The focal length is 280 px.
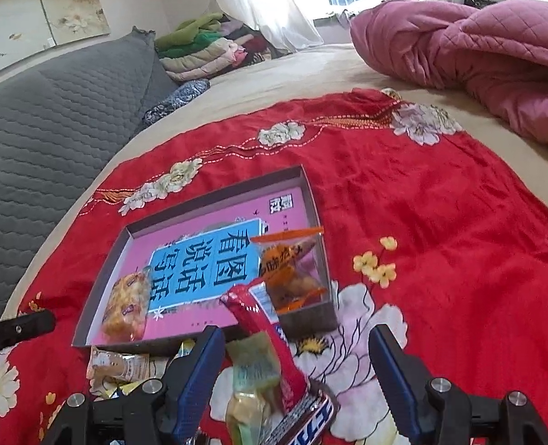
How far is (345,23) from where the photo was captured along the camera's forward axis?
220.5 centimetres

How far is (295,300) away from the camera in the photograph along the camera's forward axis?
220 millimetres

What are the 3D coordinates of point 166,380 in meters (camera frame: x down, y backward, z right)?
(0.050, -0.076, -0.036)

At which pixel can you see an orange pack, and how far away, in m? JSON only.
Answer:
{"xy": [291, 269], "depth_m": 0.214}

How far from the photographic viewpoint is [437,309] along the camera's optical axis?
0.178m

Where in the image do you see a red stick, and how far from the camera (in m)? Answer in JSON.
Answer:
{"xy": [289, 371], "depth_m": 0.159}

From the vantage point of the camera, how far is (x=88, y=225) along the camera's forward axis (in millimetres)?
539

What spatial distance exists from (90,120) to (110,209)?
2.207 feet

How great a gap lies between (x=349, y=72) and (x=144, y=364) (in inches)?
39.07

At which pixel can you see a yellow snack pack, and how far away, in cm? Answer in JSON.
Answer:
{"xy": [126, 305], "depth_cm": 26.3}

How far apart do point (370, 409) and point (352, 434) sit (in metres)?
0.021

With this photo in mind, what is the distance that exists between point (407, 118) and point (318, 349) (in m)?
0.420

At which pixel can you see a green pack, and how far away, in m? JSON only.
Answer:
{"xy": [254, 367], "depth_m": 0.175}

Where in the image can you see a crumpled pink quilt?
(530, 70)

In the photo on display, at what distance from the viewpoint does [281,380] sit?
158 mm

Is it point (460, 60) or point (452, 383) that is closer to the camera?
point (452, 383)

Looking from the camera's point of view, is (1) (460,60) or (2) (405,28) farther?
(2) (405,28)

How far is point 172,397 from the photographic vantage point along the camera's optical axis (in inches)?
2.72

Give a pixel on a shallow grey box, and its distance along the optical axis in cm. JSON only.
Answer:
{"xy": [113, 257], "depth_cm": 37.2}

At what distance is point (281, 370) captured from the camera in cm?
15.9

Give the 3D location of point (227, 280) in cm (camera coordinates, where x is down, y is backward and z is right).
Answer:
(6.0, -28.8, -5.0)

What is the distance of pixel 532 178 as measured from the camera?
10.55 inches

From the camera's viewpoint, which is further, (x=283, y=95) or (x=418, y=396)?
(x=283, y=95)
